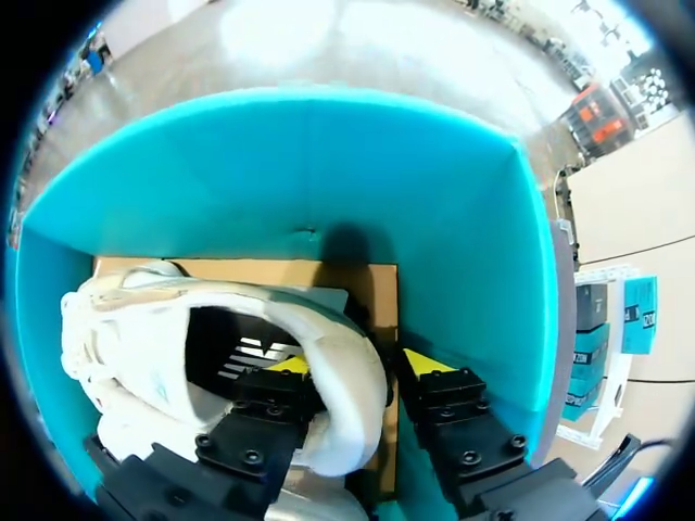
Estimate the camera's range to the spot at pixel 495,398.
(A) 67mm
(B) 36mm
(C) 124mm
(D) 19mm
A
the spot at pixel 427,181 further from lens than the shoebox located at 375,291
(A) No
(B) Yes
A
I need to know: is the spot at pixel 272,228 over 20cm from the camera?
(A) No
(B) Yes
A
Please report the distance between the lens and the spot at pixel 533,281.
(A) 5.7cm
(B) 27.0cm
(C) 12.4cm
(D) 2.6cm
A
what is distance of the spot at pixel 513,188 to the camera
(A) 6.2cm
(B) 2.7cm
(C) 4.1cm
A
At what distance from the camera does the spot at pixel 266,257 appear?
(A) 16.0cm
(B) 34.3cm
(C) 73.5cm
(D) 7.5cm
A
